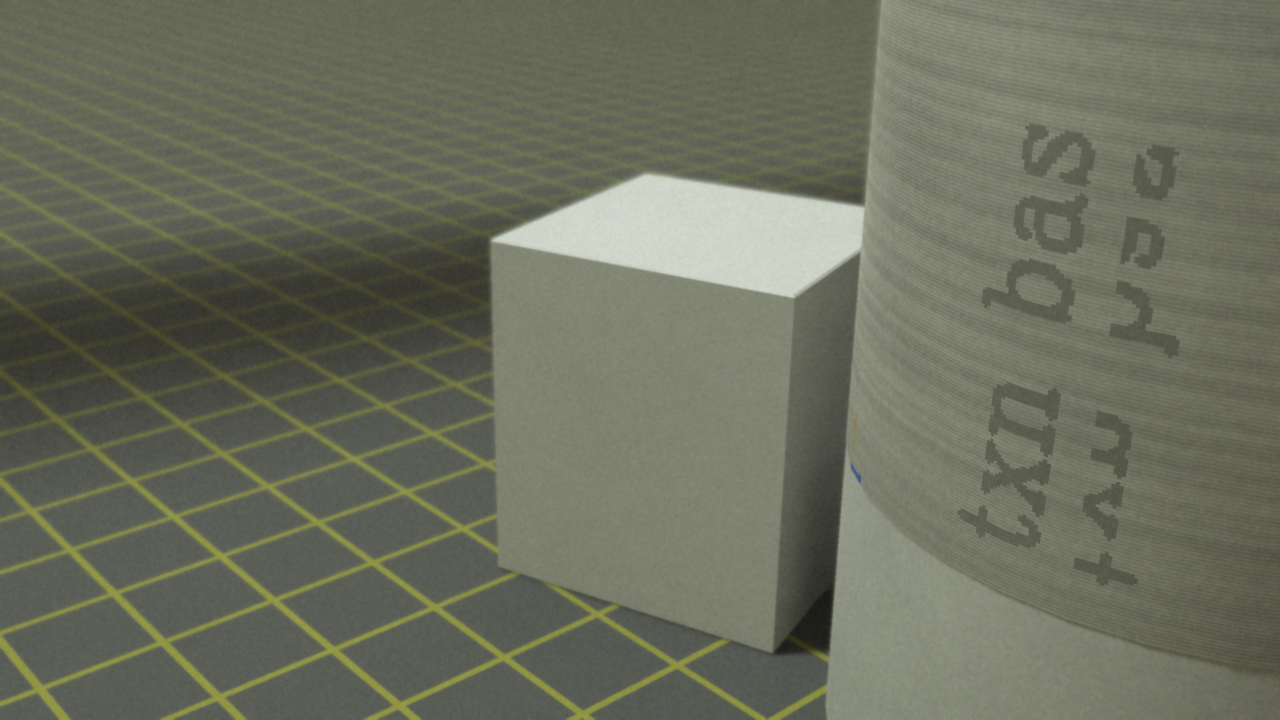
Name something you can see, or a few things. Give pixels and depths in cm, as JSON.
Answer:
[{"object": "block", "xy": [677, 400], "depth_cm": 19.3}]

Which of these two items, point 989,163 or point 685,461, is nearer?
point 989,163

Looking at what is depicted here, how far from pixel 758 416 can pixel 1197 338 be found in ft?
0.248

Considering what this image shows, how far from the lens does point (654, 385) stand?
0.195 m

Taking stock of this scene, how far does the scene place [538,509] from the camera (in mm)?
213

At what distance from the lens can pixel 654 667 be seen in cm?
19.6

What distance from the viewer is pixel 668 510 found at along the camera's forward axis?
0.200 m

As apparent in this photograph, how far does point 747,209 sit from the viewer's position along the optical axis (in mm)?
218

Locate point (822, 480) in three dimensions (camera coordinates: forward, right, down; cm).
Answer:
(20.4, 2.7, 1.8)

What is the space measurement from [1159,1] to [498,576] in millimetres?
140

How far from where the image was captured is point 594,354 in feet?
0.650

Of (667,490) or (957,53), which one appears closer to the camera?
(957,53)

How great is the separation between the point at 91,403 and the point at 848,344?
163 mm

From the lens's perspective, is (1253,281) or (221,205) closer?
(1253,281)

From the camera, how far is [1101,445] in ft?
0.421

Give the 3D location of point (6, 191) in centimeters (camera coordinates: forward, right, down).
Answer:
(43.1, -19.9, -5.3)

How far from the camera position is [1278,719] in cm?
13.0
